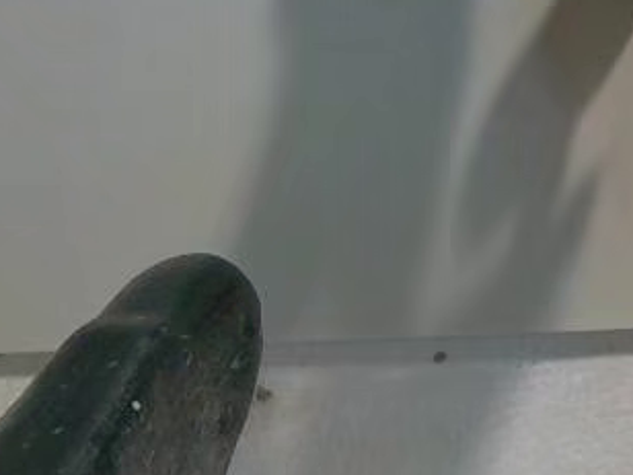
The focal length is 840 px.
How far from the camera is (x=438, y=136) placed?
0.218m

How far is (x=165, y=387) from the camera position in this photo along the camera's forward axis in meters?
0.074

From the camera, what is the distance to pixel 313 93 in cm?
20.6

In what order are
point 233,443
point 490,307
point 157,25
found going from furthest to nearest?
1. point 490,307
2. point 157,25
3. point 233,443

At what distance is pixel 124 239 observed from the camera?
0.209 meters

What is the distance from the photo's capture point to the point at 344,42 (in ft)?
0.666

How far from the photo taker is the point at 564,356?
0.858 feet

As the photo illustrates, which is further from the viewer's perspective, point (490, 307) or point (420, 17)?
point (490, 307)

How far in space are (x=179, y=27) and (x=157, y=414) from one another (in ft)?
0.447

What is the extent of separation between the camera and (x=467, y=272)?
23.8 centimetres

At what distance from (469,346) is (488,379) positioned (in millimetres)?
15

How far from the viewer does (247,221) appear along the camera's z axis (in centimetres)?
21.5

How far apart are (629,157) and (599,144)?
0.012 metres

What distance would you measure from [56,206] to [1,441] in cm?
14.1

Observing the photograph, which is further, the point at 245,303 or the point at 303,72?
the point at 303,72

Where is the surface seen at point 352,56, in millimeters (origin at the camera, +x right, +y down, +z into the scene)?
(9, -44, 205)

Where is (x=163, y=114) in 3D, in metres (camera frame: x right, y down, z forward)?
(-0.034, -0.028, 0.200)

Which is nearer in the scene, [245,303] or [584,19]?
[245,303]

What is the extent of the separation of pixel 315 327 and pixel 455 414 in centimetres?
6.0

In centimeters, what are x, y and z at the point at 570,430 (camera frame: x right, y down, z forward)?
(8.6, 6.6, 27.6)

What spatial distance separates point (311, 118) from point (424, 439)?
0.111 meters

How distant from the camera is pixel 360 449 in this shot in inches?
10.06

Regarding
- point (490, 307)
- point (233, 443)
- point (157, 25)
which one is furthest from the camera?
point (490, 307)
